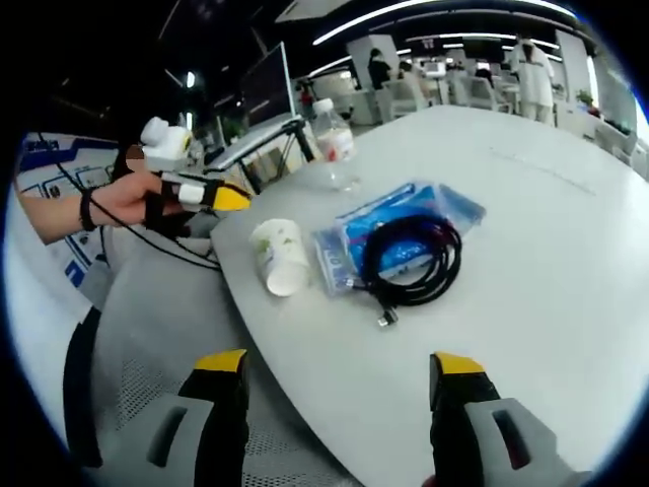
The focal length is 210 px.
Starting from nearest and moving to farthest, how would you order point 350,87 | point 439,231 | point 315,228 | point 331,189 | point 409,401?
point 409,401
point 439,231
point 315,228
point 331,189
point 350,87

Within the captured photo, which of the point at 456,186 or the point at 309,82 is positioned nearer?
the point at 456,186

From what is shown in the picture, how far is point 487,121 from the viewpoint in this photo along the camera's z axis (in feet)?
1.72

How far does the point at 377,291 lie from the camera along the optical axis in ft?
0.66

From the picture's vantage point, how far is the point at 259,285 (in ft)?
0.95

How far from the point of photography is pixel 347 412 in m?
0.14

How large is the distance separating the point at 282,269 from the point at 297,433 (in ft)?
0.56

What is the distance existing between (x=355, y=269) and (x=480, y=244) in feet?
0.51

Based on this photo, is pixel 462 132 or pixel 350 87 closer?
pixel 462 132

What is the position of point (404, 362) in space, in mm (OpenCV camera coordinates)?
(60, 95, 160)

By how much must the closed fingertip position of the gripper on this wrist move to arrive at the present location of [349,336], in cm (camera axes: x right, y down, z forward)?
(0.3, 2.6, 6.8)

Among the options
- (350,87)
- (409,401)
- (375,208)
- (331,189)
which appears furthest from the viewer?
(350,87)

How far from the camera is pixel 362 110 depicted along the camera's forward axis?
328.8 cm

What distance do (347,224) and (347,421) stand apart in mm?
200

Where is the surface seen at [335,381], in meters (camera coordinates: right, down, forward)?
(0.001, 0.116, 0.167)

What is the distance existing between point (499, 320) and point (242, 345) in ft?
0.94

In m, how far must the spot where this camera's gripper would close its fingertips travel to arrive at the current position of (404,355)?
0.07

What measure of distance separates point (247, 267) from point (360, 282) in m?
0.20

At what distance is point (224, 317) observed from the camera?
280 millimetres

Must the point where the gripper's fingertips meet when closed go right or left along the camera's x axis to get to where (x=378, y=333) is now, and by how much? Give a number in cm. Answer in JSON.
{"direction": "right", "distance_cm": 3.0}

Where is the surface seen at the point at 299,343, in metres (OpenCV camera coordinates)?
(-0.036, 0.094, 0.206)

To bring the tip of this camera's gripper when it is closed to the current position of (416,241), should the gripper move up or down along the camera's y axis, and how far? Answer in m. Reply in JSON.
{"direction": "up", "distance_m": 0.067}

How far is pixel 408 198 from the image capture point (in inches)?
9.97

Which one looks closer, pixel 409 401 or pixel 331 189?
pixel 409 401

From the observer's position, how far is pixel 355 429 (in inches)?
5.09

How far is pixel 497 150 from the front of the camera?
14.01 inches

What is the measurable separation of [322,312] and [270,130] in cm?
48.2
